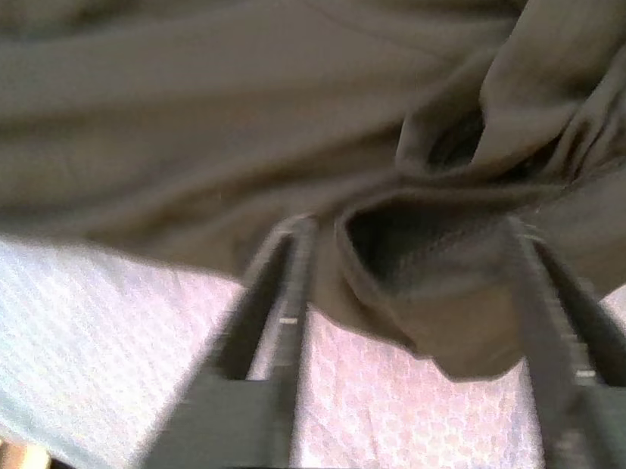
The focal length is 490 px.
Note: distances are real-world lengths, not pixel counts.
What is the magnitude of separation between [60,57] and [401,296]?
0.437ft

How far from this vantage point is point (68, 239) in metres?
0.188

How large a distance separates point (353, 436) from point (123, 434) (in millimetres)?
122

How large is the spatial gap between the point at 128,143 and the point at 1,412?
0.188 m

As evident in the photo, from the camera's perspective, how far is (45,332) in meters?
0.258

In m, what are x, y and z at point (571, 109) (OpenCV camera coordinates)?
(0.064, -0.031, 0.113)

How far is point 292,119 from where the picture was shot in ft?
0.497

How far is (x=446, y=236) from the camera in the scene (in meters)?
0.130

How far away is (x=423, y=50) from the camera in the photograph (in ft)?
0.440

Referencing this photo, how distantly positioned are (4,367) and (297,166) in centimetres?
20.9

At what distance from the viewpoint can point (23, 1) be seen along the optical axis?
6.59 inches

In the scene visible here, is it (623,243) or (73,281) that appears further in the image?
(73,281)

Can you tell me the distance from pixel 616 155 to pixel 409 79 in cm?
5.9

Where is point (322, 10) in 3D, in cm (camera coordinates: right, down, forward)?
(0.3, -6.4, 14.0)

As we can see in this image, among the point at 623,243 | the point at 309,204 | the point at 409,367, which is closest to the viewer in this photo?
the point at 623,243

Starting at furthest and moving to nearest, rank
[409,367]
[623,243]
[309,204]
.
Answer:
[409,367]
[309,204]
[623,243]

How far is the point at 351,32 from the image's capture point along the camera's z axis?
13.9 cm

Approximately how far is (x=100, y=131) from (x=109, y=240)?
1.55 inches

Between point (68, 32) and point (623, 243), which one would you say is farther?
point (68, 32)

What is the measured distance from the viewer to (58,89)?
16.6 centimetres

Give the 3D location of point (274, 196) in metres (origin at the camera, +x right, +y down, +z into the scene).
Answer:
(-0.012, -0.012, 0.156)

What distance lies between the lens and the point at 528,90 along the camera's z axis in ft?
0.384

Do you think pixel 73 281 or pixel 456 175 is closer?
pixel 456 175
